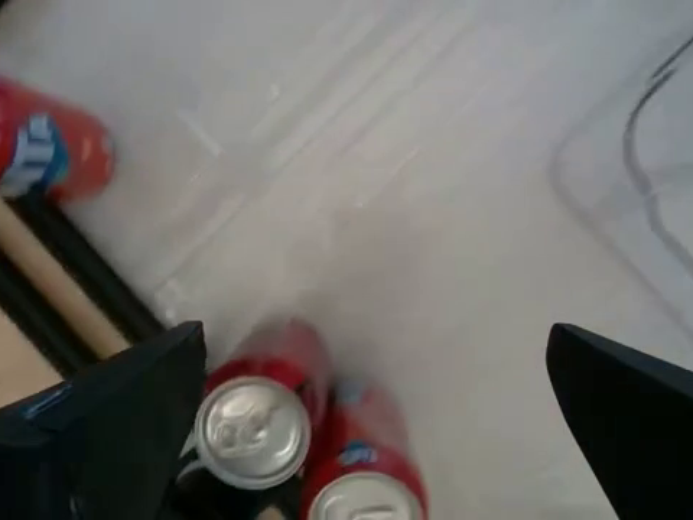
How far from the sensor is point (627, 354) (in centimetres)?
8.8

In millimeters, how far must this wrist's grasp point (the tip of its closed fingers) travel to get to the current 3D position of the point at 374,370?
239

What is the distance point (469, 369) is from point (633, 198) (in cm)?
16.2

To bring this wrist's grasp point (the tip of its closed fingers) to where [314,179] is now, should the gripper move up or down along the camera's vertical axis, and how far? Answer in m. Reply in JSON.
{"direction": "up", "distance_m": 0.077}

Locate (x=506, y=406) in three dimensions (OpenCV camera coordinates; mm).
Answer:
(115, 106, 342)

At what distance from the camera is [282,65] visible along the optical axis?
32.3 centimetres

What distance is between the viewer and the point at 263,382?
8.37 inches

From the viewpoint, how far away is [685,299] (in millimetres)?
335

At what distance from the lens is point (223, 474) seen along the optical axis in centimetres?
20.9

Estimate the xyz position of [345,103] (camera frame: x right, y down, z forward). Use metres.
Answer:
(-0.001, -0.108, 0.325)

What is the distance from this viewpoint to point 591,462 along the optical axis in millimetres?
92

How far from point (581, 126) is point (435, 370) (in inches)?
7.71

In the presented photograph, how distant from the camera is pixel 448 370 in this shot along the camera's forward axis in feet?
1.12

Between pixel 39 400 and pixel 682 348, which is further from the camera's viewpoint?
pixel 682 348

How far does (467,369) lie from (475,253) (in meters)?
0.08

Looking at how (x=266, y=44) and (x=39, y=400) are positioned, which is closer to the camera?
(x=39, y=400)

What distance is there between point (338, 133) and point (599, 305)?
0.22 m

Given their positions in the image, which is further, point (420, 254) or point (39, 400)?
point (420, 254)

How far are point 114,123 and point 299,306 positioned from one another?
187mm

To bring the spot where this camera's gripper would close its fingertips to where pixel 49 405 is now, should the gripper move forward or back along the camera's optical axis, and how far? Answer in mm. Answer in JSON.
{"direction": "back", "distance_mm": 46}

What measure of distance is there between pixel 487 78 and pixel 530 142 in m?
0.05

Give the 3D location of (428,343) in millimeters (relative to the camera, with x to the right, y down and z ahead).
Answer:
(58, 60, 339)

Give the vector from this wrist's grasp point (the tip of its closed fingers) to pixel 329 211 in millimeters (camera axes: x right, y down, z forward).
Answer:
(-16, -54, 222)

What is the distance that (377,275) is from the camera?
1.100 feet

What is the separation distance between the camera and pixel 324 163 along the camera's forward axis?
0.33 m
